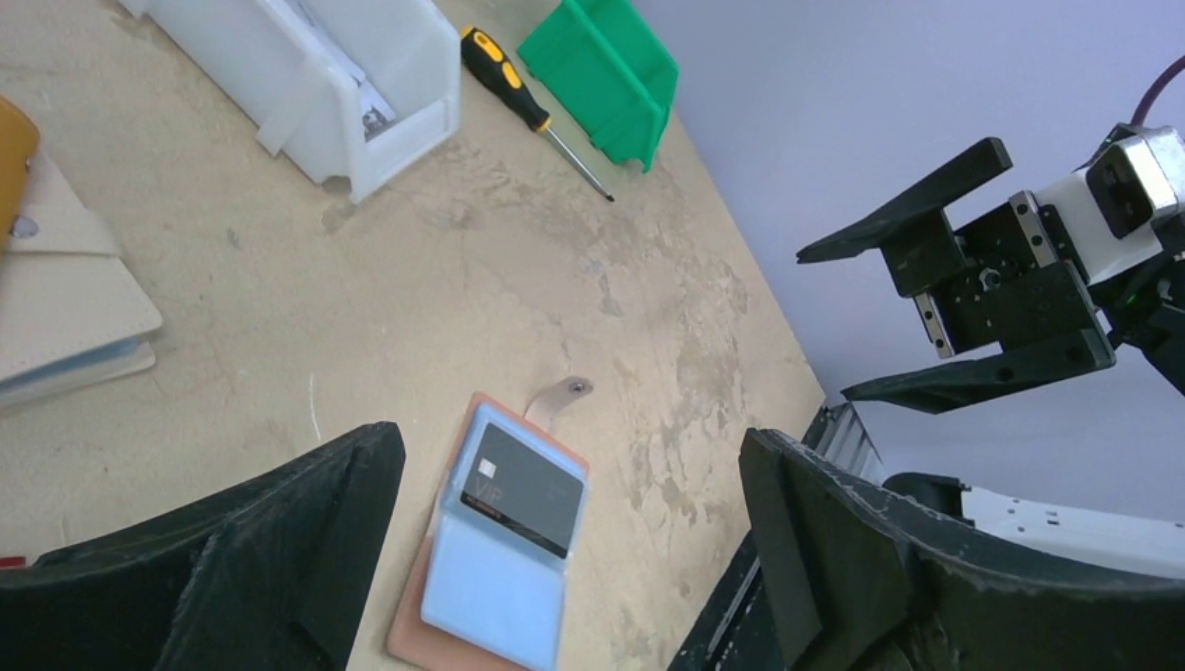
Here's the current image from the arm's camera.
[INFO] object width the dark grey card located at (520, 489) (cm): 5.1
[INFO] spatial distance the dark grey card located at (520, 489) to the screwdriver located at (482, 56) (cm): 35.4
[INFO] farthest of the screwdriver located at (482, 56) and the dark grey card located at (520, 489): screwdriver
